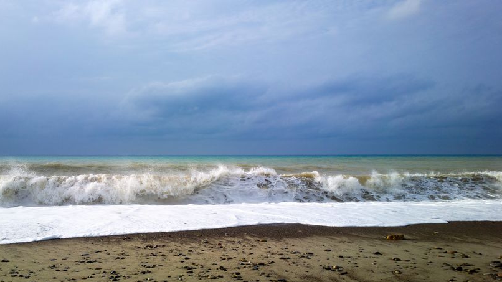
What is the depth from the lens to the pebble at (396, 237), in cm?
632.8
